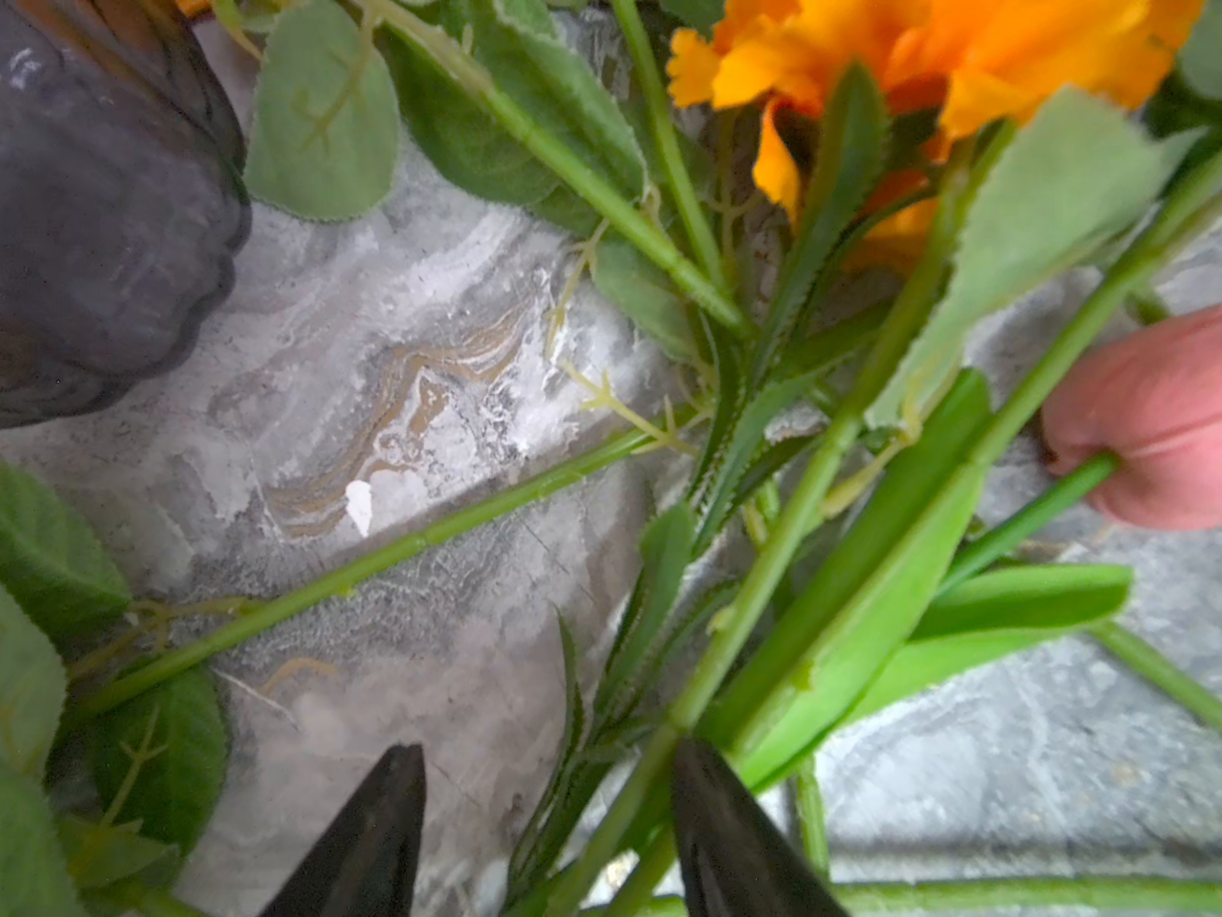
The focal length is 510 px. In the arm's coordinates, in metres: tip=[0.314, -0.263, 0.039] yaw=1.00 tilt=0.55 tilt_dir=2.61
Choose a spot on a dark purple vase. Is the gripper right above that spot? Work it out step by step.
Dark purple vase: at (37, 221)
Spot straight below the gripper: (550, 706)
Offset right in the image ≈ -0.082 m
Offset up in the image ≈ 0.087 m
Image right, in the arm's axes = (cos(yaw), sin(yaw)) = (cos(1.00), sin(1.00)) = (0.540, 0.841)
Image up, in the arm's axes = (-sin(yaw), cos(yaw)) = (-0.841, 0.540)
Move = offset right · image right + offset up · image up = -0.082 · (0.540, 0.841) + 0.087 · (-0.841, 0.540) = (-0.117, -0.022) m
New position = tip + move = (0.314, -0.263) + (-0.117, -0.022) = (0.197, -0.285) m
Length of the move = √((-0.117)² + (-0.022)²) = 0.119 m
Lined up (within 0.02 m)? 0.119 ≥ 0.02, so no
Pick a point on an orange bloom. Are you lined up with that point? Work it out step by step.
Orange bloom: at (980, 59)
Spot straight below the gripper: (550, 706)
Offset right in the image ≈ 0.056 m
Offset up in the image ≈ 0.096 m
Image right, in the arm's axes = (cos(yaw), sin(yaw)) = (cos(1.00), sin(1.00)) = (0.540, 0.841)
Image up, in the arm's axes = (-sin(yaw), cos(yaw)) = (-0.841, 0.540)
Move = offset right · image right + offset up · image up = 0.056 · (0.540, 0.841) + 0.096 · (-0.841, 0.540) = (-0.050, 0.099) m
New position = tip + move = (0.314, -0.263) + (-0.050, 0.099) = (0.264, -0.164) m
Length of the move = √((-0.050)² + 0.099²) = 0.111 m
Lined up (within 0.02 m)? 0.111 ≥ 0.02, so no
